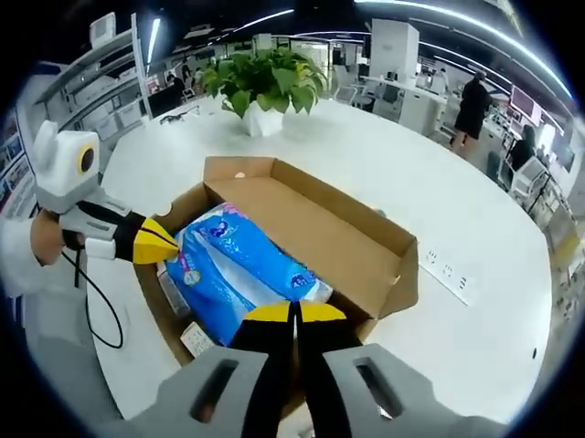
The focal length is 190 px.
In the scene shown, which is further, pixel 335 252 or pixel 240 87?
pixel 240 87

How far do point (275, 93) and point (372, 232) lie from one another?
0.41m

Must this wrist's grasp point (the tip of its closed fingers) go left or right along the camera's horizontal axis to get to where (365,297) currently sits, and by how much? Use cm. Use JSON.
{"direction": "right", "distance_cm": 5.5}

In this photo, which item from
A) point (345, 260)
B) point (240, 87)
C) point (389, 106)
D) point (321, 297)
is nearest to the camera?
point (321, 297)

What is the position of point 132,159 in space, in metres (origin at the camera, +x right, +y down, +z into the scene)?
(-0.693, -0.245, 0.588)

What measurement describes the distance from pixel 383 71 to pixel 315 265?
541.7 cm

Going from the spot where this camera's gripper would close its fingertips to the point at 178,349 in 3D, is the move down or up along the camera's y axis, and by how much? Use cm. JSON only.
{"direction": "down", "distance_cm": 7.3}

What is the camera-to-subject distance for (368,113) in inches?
30.31

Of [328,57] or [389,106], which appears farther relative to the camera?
[328,57]

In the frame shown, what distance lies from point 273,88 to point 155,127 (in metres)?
0.95

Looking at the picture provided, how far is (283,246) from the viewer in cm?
19.5

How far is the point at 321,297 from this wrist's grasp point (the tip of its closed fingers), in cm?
1.6

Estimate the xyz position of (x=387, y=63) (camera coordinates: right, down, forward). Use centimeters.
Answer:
(233.5, -383.2, 326.1)

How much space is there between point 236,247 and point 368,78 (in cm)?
353.6

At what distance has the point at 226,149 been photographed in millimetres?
534

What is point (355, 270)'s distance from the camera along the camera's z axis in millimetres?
193

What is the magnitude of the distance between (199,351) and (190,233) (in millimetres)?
118

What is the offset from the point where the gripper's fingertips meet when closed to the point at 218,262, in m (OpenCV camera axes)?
(-0.072, -0.018, 0.014)

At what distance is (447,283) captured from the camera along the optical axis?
0.755 feet

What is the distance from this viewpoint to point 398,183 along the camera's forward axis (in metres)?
0.40

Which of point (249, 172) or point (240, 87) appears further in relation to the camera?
point (240, 87)

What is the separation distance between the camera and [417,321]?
7.86 inches

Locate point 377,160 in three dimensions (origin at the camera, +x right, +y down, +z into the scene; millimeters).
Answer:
(227, -151, 471)

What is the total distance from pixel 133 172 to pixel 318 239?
2.291ft

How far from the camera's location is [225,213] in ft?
0.56

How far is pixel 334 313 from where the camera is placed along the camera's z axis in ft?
0.29

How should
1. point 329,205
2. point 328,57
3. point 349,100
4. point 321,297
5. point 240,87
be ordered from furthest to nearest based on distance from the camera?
point 328,57
point 349,100
point 240,87
point 329,205
point 321,297
